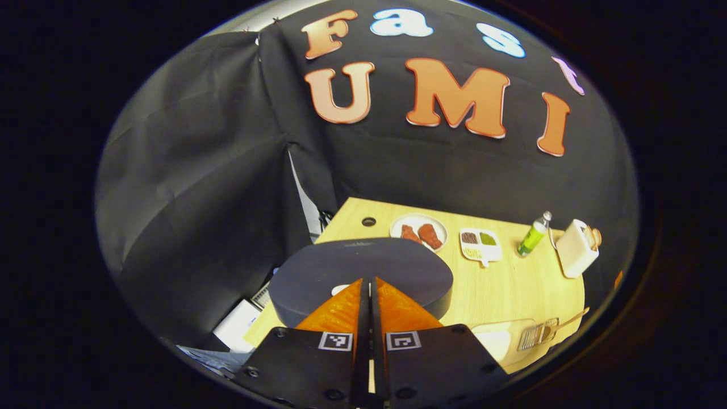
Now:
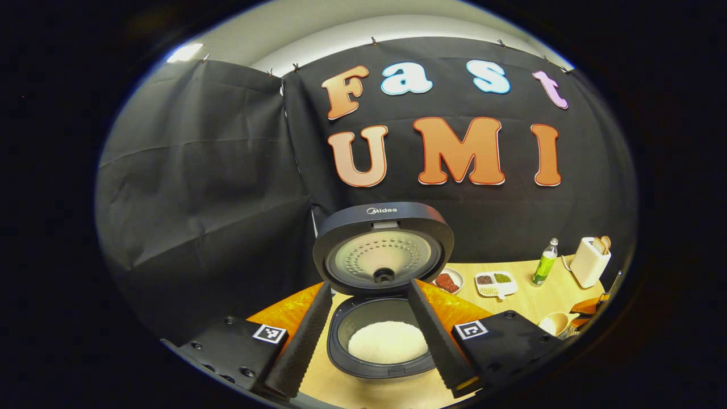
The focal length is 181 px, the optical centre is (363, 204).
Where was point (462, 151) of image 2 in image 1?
[460, 97]
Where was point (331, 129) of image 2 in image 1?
[309, 67]
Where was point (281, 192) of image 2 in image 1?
[254, 136]
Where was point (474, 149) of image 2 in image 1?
[475, 96]
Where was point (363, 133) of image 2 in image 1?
[345, 69]
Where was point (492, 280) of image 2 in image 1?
[477, 240]
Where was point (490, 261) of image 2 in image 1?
[477, 215]
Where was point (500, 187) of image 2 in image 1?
[499, 141]
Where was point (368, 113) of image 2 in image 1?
[353, 52]
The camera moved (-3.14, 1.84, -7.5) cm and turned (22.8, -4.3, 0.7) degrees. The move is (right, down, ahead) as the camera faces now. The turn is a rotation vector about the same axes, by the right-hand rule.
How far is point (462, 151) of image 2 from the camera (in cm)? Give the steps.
Match in image 1: (460, 97)
Lens distortion: too large to triangulate
Estimated depth ~ 63.4 cm
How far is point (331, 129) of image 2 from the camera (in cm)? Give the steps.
Match in image 1: (309, 67)
Lens distortion: too large to triangulate
Estimated depth ~ 82.5 cm
